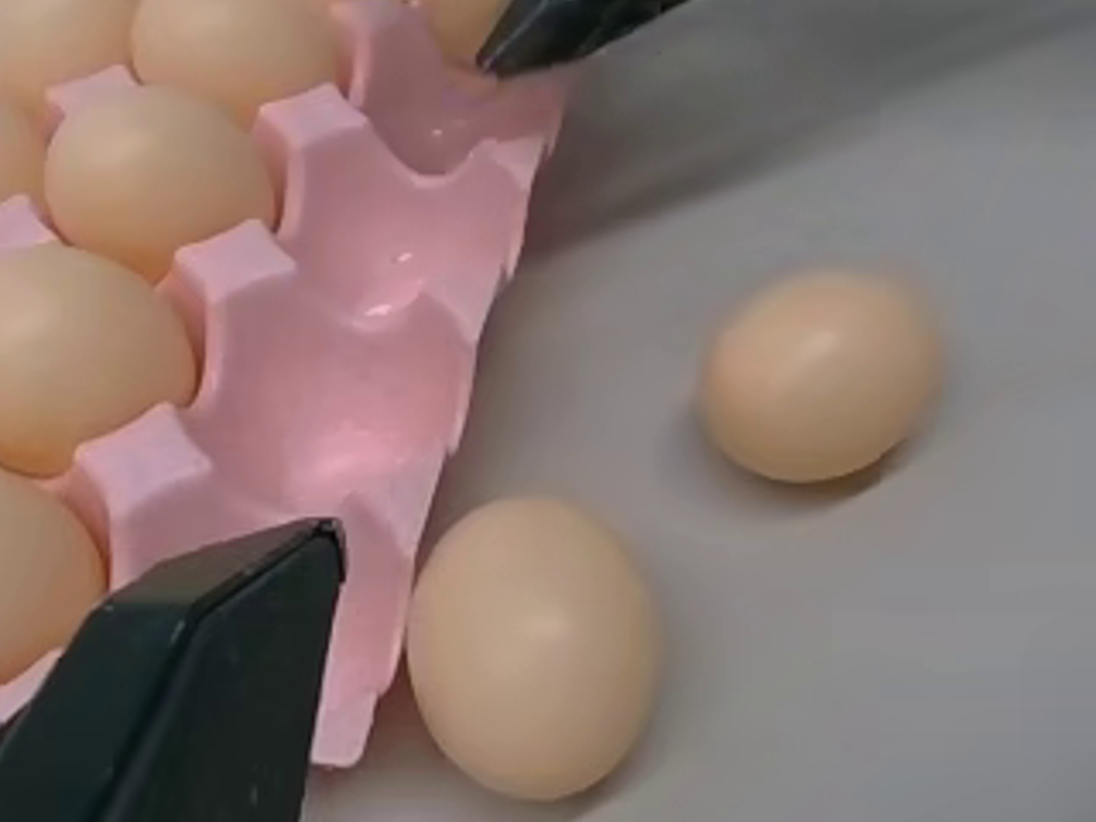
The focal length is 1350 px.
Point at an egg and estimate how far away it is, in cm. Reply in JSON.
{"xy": [536, 628], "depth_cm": 19.1}
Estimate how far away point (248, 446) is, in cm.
22.9
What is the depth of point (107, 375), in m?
0.21
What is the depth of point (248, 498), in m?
0.21
